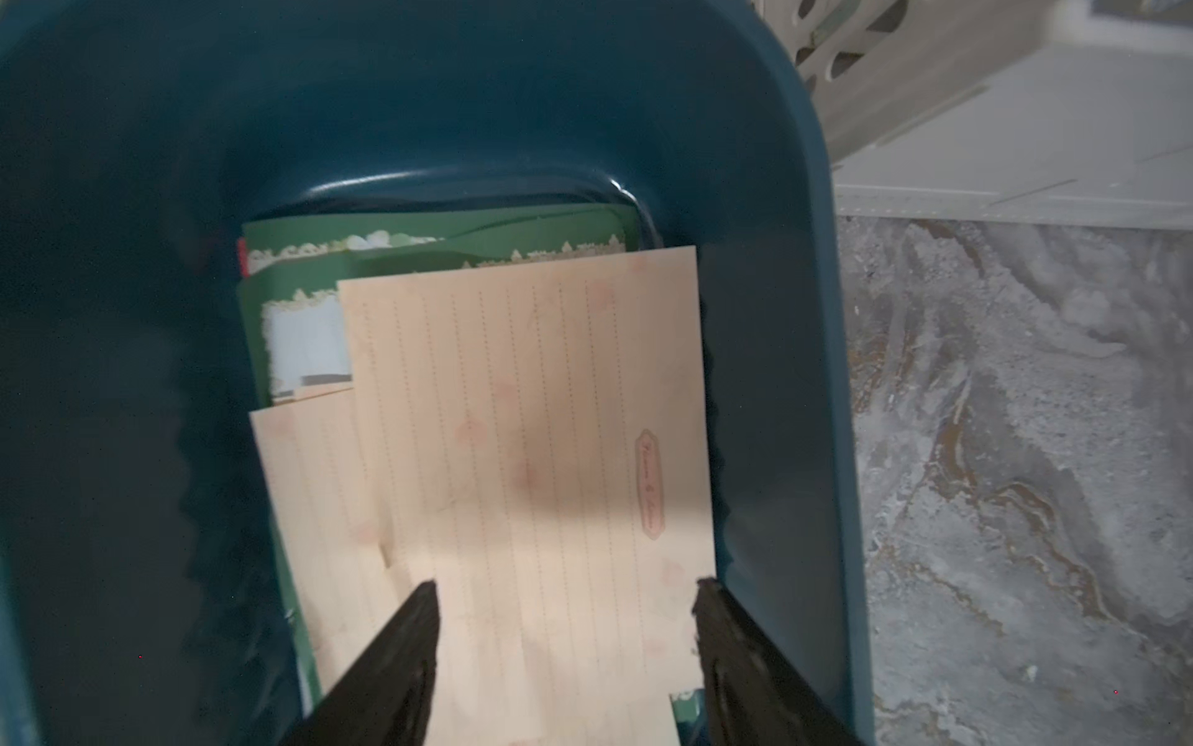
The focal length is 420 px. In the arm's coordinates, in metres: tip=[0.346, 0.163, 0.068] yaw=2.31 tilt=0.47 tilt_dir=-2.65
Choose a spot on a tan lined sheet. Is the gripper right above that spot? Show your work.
Tan lined sheet: pixel (528, 374)
Going straight down, the gripper lands at: (560, 538)
Error right in the picture ~ -0.010 m
Error up in the picture ~ 0.048 m
Picture right, in the arm's axes = (cos(yaw), sin(yaw)) = (cos(2.31), sin(2.31)) = (-0.674, 0.739)
Picture up, in the arm's axes = (-sin(yaw), cos(yaw)) = (-0.739, -0.674)
Move = error right * picture right + error up * picture up = -0.010 * (-0.674, 0.739) + 0.048 * (-0.739, -0.674) = (-0.029, -0.040) m
Target = tip + move = (0.346, 0.163) + (-0.029, -0.040) = (0.317, 0.123) m
Distance to move = sqrt((-0.029)**2 + (-0.040)**2) = 0.049 m
Lined up (within 0.02 m)? 0.049 >= 0.02, so no
